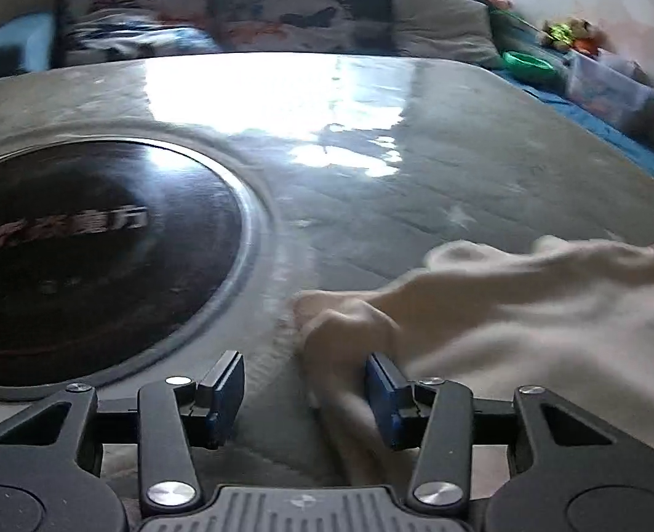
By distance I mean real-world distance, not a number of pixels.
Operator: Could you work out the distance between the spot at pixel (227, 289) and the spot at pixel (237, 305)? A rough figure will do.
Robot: ~11 mm
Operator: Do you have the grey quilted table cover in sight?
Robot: yes
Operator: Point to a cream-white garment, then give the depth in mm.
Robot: (536, 342), 181 mm
